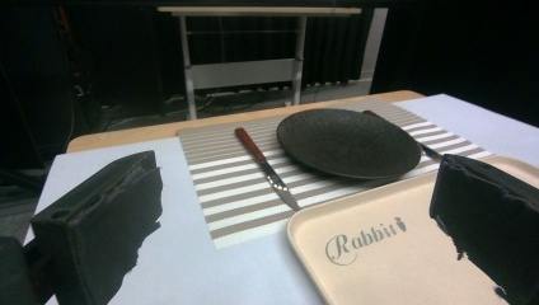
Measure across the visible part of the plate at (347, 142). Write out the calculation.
True size ~ 20.1 cm
Opposite edges: (278, 132), (419, 155)
Apparent size = sqrt((419 - 278)**2 + (155 - 132)**2) = 143 px
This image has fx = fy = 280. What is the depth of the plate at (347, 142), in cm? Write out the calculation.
Depth = focal length * true size / apparent size = 280 * 20.1 / 143 = 39.4 cm
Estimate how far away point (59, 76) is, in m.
1.183
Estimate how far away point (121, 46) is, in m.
1.549
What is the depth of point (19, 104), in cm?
106.1
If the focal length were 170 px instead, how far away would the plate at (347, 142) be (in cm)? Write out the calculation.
Depth = focal length * true size / apparent size = 170 * 20.1 / 143 = 23.9 cm
